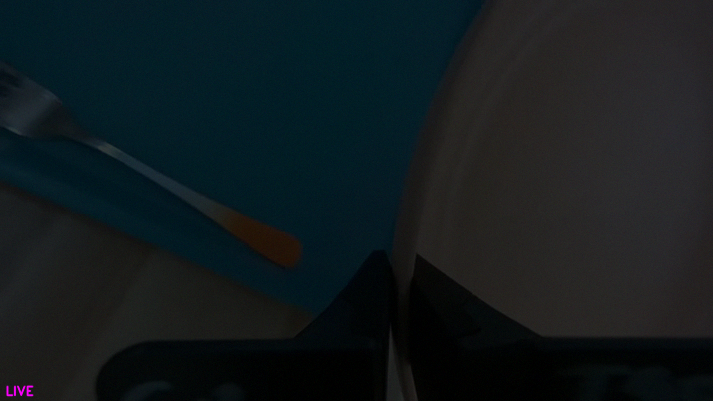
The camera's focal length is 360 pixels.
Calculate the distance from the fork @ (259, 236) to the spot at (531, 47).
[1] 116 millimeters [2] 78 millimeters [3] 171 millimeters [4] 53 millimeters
[3]
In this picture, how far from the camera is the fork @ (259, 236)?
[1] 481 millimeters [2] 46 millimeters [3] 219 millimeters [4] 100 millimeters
[3]
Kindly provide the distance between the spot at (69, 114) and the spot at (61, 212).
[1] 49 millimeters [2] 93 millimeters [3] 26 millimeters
[1]
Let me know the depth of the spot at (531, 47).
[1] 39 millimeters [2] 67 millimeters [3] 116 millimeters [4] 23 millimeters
[3]
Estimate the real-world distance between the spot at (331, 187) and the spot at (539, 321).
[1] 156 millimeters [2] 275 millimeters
[1]
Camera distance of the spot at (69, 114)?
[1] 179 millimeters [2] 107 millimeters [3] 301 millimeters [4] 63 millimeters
[1]
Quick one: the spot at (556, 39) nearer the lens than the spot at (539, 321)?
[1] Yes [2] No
[1]
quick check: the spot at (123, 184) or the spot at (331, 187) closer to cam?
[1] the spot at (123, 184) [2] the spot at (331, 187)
[1]
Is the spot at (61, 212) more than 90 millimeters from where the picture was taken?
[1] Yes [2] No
[1]
